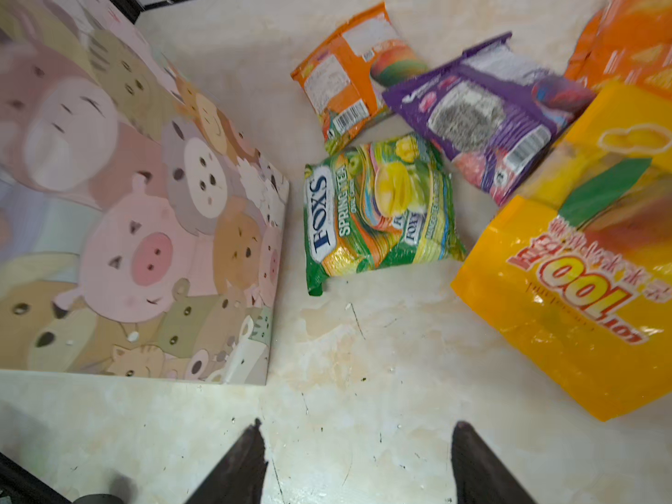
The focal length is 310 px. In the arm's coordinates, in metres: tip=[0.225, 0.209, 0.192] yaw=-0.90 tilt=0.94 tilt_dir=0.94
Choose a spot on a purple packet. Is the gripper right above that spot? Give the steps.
Purple packet: at (486, 114)
Where the gripper would land: (425, 425)
Error right in the picture ≈ 0.076 m
Error up in the picture ≈ 0.209 m
Picture right, in the arm's axes = (cos(yaw), sin(yaw)) = (cos(-0.90), sin(-0.90)) = (0.622, -0.783)
Picture up, in the arm's axes = (-sin(yaw), cos(yaw)) = (0.783, 0.622)
Move = error right * picture right + error up * picture up = 0.076 * (0.622, -0.783) + 0.209 * (0.783, 0.622) = (0.211, 0.070) m
Goal = tip + move = (0.225, 0.209) + (0.211, 0.070) = (0.436, 0.279) m
Distance to move = sqrt(0.211^2 + 0.070^2) = 0.222 m
Lined up (within 0.02 m)? 0.222 >= 0.02, so no
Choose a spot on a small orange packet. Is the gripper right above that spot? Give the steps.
Small orange packet: at (346, 72)
Where the gripper would land: (425, 425)
Error right in the picture ≈ -0.045 m
Error up in the picture ≈ 0.317 m
Picture right, in the arm's axes = (cos(yaw), sin(yaw)) = (cos(-0.90), sin(-0.90)) = (0.622, -0.783)
Picture up, in the arm's axes = (-sin(yaw), cos(yaw)) = (0.783, 0.622)
Move = error right * picture right + error up * picture up = -0.045 * (0.622, -0.783) + 0.317 * (0.783, 0.622) = (0.220, 0.232) m
Goal = tip + move = (0.225, 0.209) + (0.220, 0.232) = (0.445, 0.441) m
Distance to move = sqrt(0.220^2 + 0.232^2) = 0.320 m
Lined up (within 0.02 m)? 0.320 >= 0.02, so no
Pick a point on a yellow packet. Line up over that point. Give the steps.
Yellow packet: at (597, 288)
Where the gripper would land: (425, 425)
Error right in the picture ≈ 0.114 m
Error up in the picture ≈ 0.070 m
Picture right, in the arm's axes = (cos(yaw), sin(yaw)) = (cos(-0.90), sin(-0.90)) = (0.622, -0.783)
Picture up, in the arm's axes = (-sin(yaw), cos(yaw)) = (0.783, 0.622)
Move = error right * picture right + error up * picture up = 0.114 * (0.622, -0.783) + 0.070 * (0.783, 0.622) = (0.126, -0.046) m
Goal = tip + move = (0.225, 0.209) + (0.126, -0.046) = (0.351, 0.163) m
Distance to move = sqrt(0.126^2 + (-0.046)^2) = 0.134 m
Already lined up (within 0.02 m)? 0.134 >= 0.02, so no
